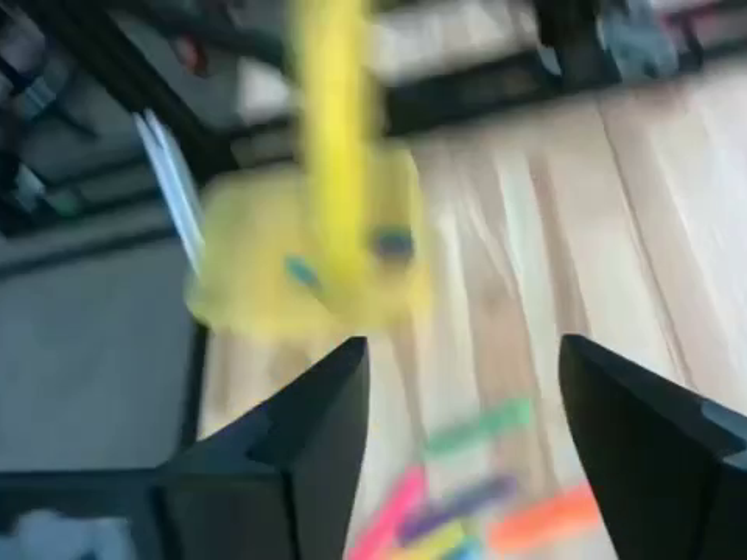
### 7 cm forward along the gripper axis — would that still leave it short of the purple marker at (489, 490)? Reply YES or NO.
YES.

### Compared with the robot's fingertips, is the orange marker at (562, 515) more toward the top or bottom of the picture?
Bottom.

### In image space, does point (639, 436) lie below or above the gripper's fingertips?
Below.

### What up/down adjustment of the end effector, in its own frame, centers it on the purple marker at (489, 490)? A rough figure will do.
Down 20 cm.

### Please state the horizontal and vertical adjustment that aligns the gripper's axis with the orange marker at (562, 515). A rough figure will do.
Right 8 cm, down 20 cm.

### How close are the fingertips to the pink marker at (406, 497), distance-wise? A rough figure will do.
28 cm.

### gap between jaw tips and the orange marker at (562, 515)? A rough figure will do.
26 cm.

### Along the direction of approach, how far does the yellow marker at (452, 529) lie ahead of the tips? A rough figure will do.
16 cm.

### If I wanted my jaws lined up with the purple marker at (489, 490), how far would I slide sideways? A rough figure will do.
Right 3 cm.

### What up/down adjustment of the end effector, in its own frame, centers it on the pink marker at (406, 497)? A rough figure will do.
Down 21 cm.

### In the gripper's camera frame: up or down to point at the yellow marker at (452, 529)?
Down.

